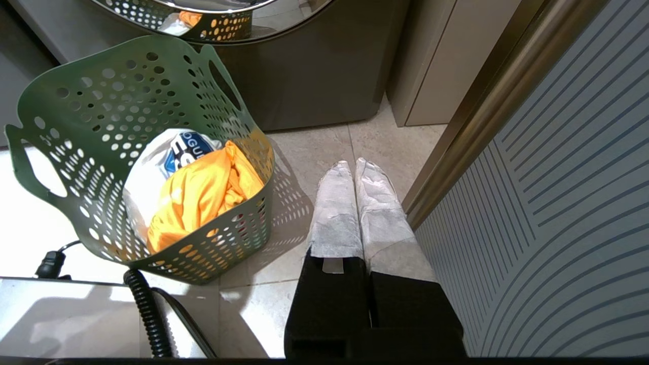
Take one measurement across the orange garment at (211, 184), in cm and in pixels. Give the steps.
True size ≈ 21.1 cm
Opposite edges: (150, 221), (249, 162)
Apparent size = √((249 - 150)² + (221 - 162)²) = 115 px
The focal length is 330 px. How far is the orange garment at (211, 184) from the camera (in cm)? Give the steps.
Distance = focal length × true size / apparent size = 330 × 21.1 / 115 = 60.5 cm
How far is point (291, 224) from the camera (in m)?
0.746
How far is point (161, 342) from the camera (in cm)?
38.6
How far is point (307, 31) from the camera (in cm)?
59.4
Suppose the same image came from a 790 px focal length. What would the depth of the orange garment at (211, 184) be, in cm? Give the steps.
Distance = focal length × true size / apparent size = 790 × 21.1 / 115 = 144.9 cm
